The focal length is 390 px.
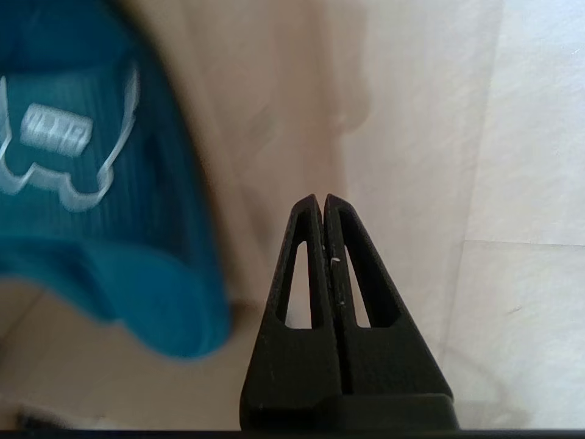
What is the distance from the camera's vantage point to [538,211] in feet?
0.736

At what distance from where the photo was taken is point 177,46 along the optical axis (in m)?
0.209

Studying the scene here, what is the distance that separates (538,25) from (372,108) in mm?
80

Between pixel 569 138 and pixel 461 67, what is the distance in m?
0.066

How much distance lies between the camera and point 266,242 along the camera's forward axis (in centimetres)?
29.5

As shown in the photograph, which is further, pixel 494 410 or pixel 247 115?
pixel 494 410

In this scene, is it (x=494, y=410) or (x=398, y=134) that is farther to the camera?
(x=494, y=410)

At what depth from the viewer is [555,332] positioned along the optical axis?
28.3 cm

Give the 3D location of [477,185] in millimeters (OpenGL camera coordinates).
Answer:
(105, 19, -224)

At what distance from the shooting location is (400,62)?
192 millimetres

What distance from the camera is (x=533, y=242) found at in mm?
239

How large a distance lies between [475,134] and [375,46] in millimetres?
69

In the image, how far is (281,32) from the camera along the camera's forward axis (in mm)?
193

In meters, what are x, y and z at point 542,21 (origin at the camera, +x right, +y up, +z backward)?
(0.106, 0.085, -0.167)

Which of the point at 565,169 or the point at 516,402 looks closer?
the point at 565,169

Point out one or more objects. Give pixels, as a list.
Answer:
- bear-patch slipper (62, 141)

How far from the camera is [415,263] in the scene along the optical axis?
27.5cm

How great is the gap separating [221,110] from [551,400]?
0.365m
